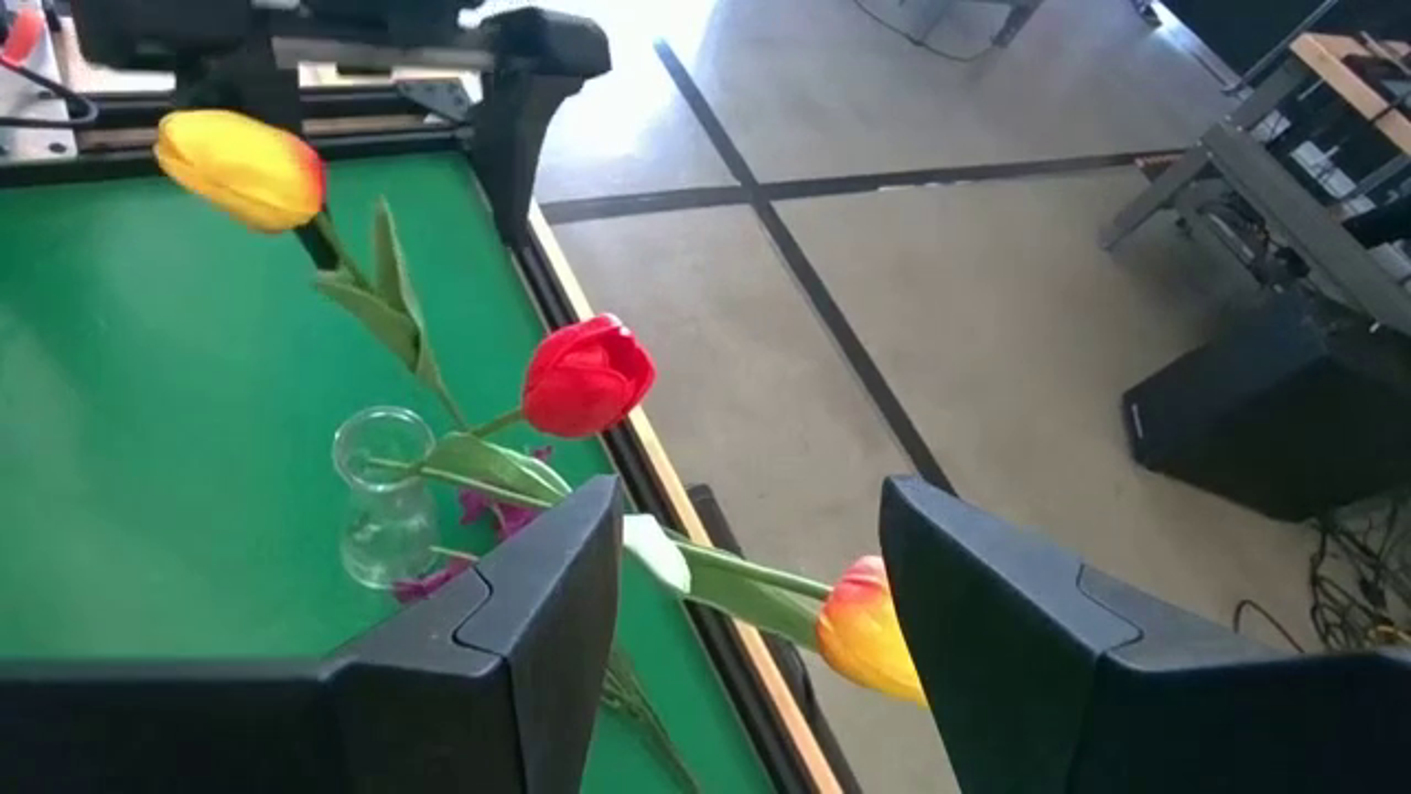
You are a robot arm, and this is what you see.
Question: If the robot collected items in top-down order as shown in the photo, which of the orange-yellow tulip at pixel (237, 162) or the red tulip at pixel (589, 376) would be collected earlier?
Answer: the orange-yellow tulip

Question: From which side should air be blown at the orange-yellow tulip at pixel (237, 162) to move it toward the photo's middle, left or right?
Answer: left

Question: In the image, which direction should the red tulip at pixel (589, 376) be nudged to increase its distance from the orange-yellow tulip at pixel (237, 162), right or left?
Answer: right

